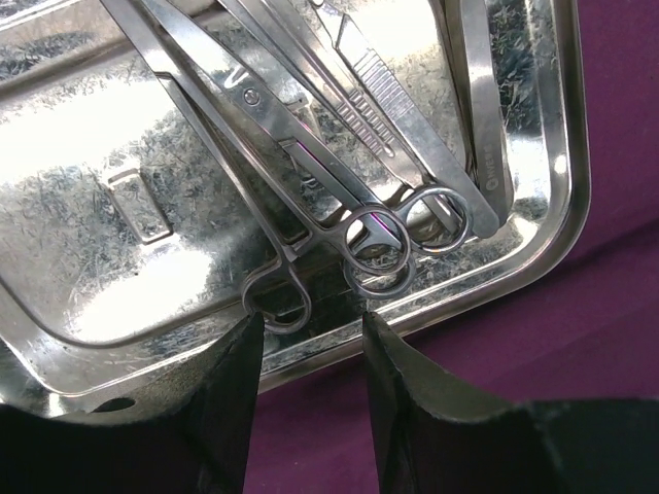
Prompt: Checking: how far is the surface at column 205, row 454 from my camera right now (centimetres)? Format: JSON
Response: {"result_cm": 7.4}

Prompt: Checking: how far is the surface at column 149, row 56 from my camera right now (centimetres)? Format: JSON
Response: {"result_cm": 11.8}

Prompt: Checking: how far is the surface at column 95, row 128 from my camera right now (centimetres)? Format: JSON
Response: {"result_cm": 12.3}

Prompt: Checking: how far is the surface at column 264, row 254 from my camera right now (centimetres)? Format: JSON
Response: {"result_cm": 14.8}

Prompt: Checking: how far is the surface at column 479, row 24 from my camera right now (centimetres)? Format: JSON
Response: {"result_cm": 12.6}

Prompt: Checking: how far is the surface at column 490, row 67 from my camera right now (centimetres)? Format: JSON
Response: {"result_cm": 13.1}

